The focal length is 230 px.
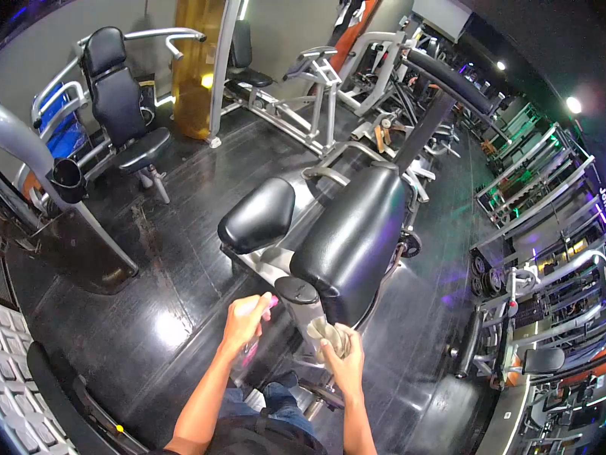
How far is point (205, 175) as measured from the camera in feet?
5.71

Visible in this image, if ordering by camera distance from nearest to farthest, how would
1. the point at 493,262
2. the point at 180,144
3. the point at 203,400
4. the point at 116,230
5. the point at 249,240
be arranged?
the point at 203,400
the point at 249,240
the point at 116,230
the point at 180,144
the point at 493,262

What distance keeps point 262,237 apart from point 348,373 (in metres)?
0.69

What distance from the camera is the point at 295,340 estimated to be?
125.5 cm

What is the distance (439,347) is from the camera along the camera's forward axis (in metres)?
1.64

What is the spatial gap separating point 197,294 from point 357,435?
1238 millimetres

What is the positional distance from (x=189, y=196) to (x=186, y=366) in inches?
46.93

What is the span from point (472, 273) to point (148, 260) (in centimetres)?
308.9

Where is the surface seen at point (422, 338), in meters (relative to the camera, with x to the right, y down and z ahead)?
(1.031, 0.948, 1.647)

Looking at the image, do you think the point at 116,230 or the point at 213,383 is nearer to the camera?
the point at 213,383

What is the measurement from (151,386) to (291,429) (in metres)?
1.06

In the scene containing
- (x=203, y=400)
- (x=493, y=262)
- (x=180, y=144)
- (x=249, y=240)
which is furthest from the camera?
(x=493, y=262)

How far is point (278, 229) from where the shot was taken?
1018mm

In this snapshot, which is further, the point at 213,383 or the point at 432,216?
the point at 432,216

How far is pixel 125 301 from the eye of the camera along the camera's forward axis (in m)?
1.11

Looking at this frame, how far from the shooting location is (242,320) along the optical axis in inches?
15.47

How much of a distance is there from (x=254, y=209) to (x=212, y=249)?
2.041ft

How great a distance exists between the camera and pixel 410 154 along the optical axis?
4.781ft

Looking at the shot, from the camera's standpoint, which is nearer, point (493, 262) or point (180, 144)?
point (180, 144)

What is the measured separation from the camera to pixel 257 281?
1407mm

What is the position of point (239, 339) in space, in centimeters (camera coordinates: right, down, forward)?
(-11.6, 20.2, 37.6)

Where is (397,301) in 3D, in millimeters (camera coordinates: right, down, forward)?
(808, 627, 1807)

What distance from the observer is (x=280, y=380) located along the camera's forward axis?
3.839 feet
